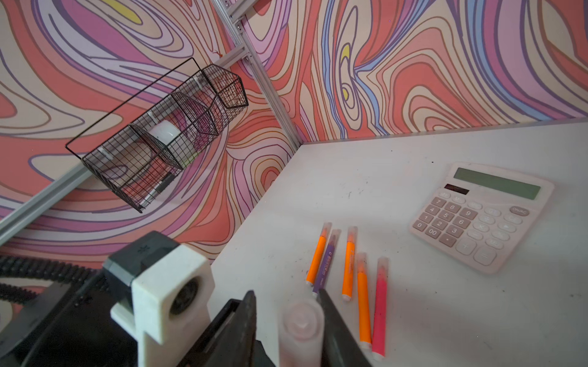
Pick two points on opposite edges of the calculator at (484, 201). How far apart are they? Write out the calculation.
Actual span ≈ 15.2 cm
Opposite edges: (451, 256), (505, 169)
Apparent span = √((505 - 451)² + (256 - 169)²) = 102 px
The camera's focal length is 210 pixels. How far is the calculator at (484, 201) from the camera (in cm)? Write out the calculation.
Distance from the camera = focal length · actual span / apparent span = 210 · 15.2 / 102 = 31.3 cm
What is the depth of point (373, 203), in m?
0.447
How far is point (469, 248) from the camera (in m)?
0.290
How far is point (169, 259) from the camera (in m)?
0.107
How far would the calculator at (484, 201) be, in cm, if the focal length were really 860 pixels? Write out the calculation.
Distance from the camera = focal length · actual span / apparent span = 860 · 15.2 / 102 = 128.2 cm
